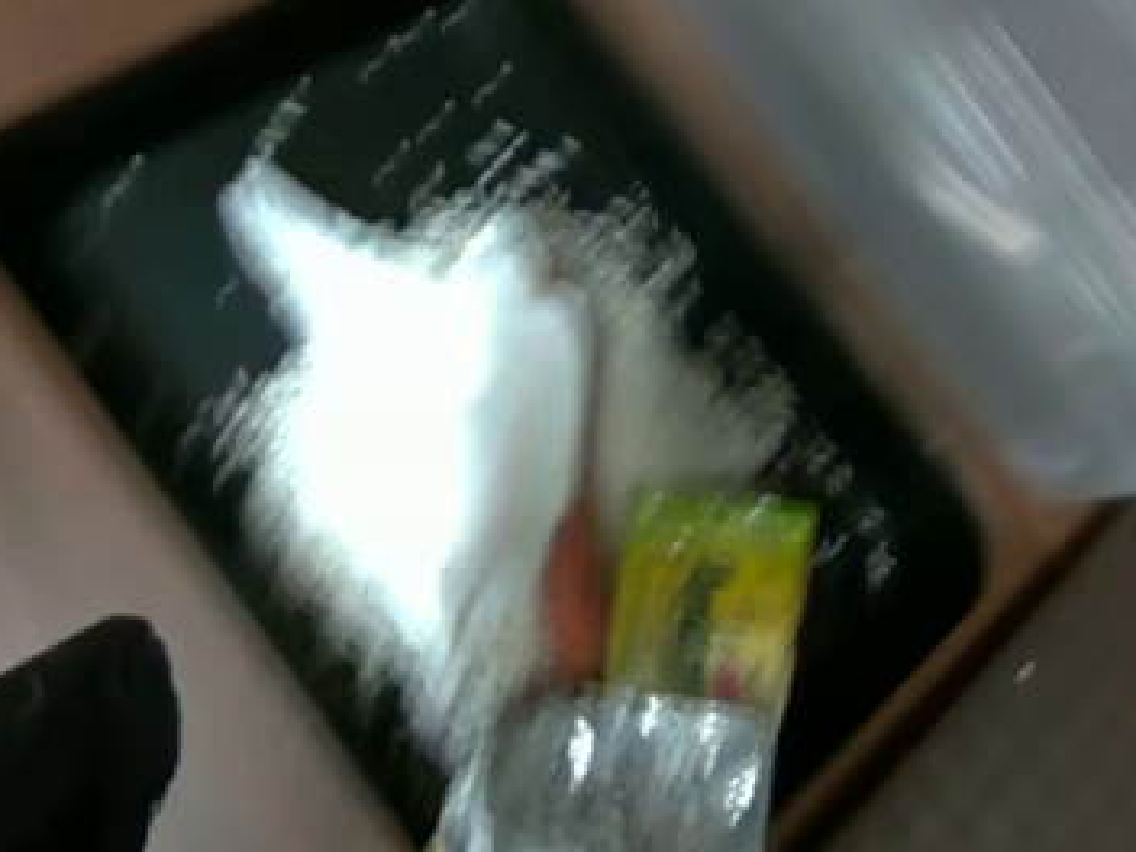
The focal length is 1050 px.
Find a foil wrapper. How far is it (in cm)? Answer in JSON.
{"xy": [611, 782], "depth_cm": 27.4}
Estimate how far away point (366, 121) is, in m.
0.34
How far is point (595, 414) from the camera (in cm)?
33.3
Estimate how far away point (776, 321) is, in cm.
35.2
